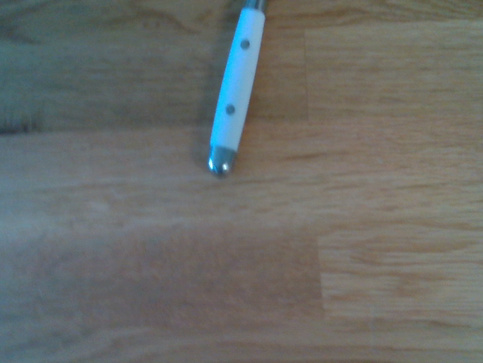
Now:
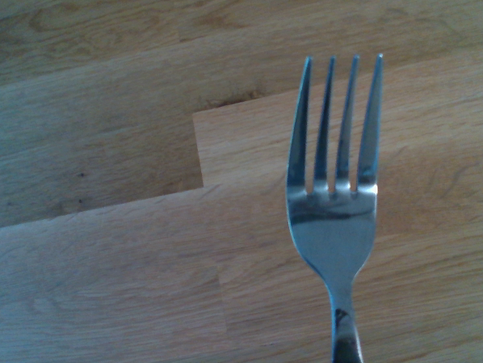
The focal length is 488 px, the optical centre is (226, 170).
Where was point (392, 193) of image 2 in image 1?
[157, 277]
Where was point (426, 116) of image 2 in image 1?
[210, 192]
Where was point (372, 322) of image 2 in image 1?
out of view
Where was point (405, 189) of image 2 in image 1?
[170, 273]
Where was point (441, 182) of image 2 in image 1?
[210, 272]
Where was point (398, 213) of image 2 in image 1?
[157, 300]
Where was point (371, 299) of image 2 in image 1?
out of view
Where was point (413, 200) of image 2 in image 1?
[177, 287]
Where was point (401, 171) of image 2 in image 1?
[170, 251]
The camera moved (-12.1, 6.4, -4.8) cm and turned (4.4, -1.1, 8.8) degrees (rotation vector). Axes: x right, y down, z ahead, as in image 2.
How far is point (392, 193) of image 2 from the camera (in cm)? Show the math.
Same point in image 1: (157, 277)
Lens distortion: small
Without the rotation = (157, 277) rotated by (-4.4, 1.1, -8.8) degrees = (186, 325)
Parallax in x = 186 − 392 = -206 px
Pixels from centre = 186 − 226 = -40 px
Depth = (focal length × move right − pixels from centre × move ahead) / parallax = (488 × (-12.1) − (-40) × (-4.8)) / (-206) = (-5904.8 − 192) / (-206) = -6096.8 / (-206) = 29.6 cm
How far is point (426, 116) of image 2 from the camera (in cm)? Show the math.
Same point in image 1: (210, 192)
Lens distortion: small
Without the rotation = (210, 192) rotated by (-4.4, 1.1, -8.8) degrees = (226, 231)
Parallax in x = 226 − 426 = -200 px
Pixels from centre = 226 − 226 = 0 px
Depth = (focal length × move right − pixels from centre × move ahead) / parallax = (488 × (-12.1) − 0 × (-4.8)) / (-200) = (-5904.8 − 0) / (-200) = -5904.8 / (-200) = 29.5 cm
